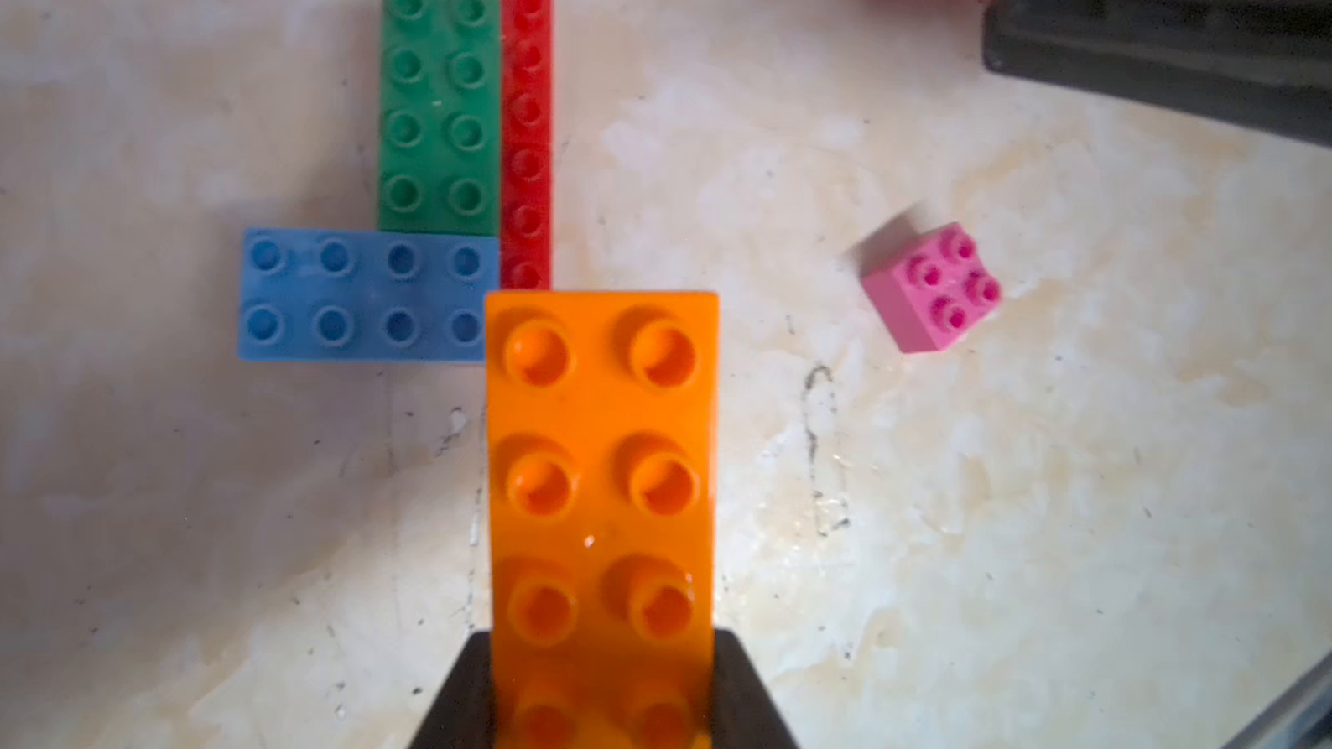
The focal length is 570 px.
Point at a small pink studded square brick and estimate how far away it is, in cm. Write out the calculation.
Position in the image: (933, 293)
Opposite edges: (908, 247), (961, 335)
Size in the image = sqrt((961 - 908)^2 + (335 - 247)^2) = 103 px
Physical size: about 3.3 cm
Distance = focal length * physical size / size in the image = 570 * 3.3 / 103 = 18.3 cm
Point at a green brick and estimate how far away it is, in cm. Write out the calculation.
Position in the image: (440, 27)
Opposite edges: (381, 108), (499, 111)
Size in the image = sqrt((499 - 381)^2 + (111 - 108)^2) = 118 px
Physical size: about 3.1 cm
Distance = focal length * physical size / size in the image = 570 * 3.1 / 118 = 15.0 cm
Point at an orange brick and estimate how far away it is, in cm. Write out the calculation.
Position in the image: (602, 362)
Opposite edges: (491, 525), (712, 525)
Size in the image = 712 - 491 = 221 px
Physical size: about 2.9 cm
Distance = focal length * physical size / size in the image = 570 * 2.9 / 221 = 7.5 cm
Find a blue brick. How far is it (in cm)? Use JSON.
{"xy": [346, 296], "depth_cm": 14.3}
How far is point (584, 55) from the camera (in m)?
0.198
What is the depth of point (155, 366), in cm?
17.0
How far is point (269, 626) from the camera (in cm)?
17.0
